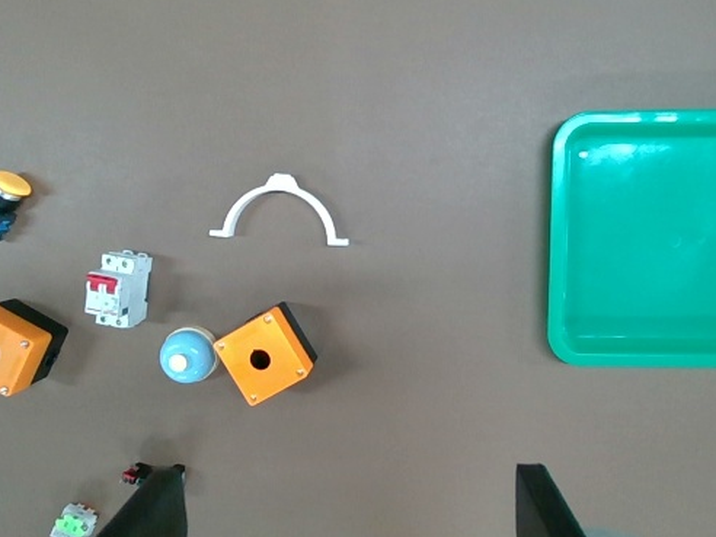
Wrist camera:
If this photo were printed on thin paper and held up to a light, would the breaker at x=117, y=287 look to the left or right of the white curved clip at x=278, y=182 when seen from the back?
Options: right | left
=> right
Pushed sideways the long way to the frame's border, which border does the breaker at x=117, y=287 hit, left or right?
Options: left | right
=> right
